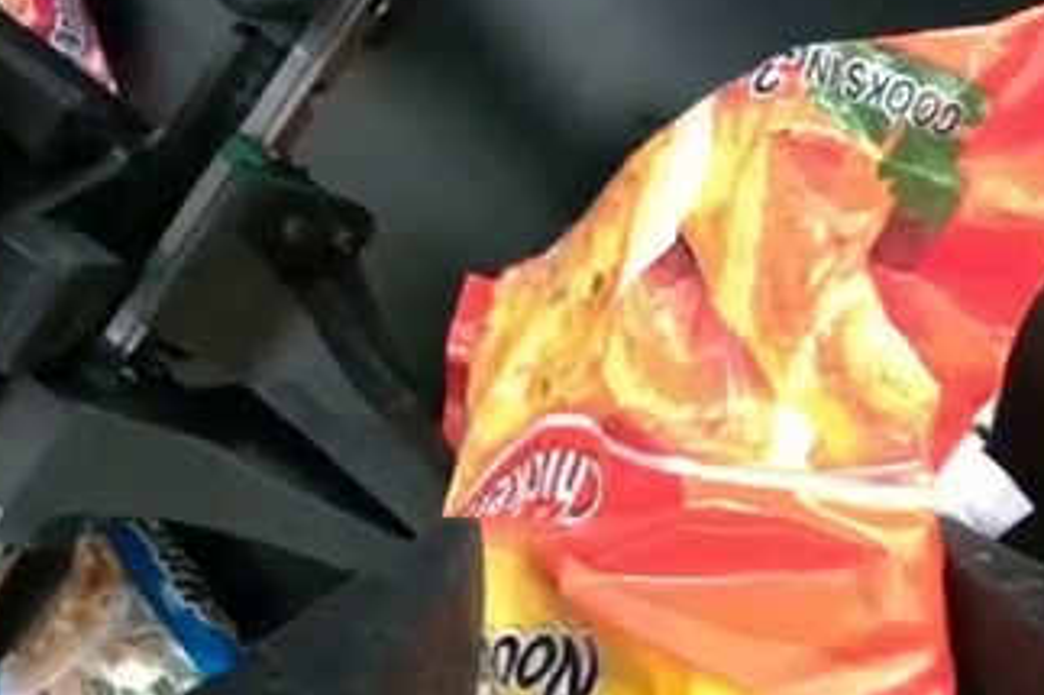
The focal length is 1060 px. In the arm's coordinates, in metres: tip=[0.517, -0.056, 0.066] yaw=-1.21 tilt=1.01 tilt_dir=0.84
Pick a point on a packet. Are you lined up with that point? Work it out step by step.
Packet: pixel (719, 467)
Spot straight below the gripper: (718, 571)
Offset right in the picture ≈ 0.007 m
Offset up in the picture ≈ 0.007 m
Picture right, in the arm's axes = (cos(yaw), sin(yaw)) = (cos(-1.21), sin(-1.21)) = (0.353, -0.936)
Picture up, in the arm's axes = (-sin(yaw), cos(yaw)) = (0.936, 0.353)
Move = offset right · picture right + offset up · picture up = 0.007 · (0.353, -0.936) + 0.007 · (0.936, 0.353) = (0.009, -0.004) m
Goal = tip + move = (0.517, -0.056) + (0.009, -0.004) = (0.526, -0.060) m
Distance to move = √(0.009² + (-0.004)²) = 0.010 m
Lined up (within 0.02 m)? 0.010 < 0.02, so yes
